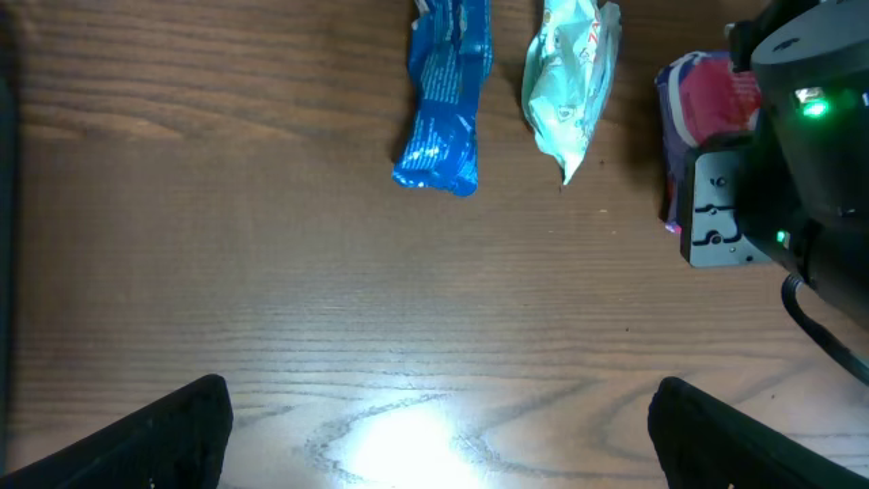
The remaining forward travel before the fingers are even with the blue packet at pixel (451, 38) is 0.23 m.
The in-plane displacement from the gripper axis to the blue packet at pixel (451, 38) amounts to 0.01 m to the right and 0.07 m up.
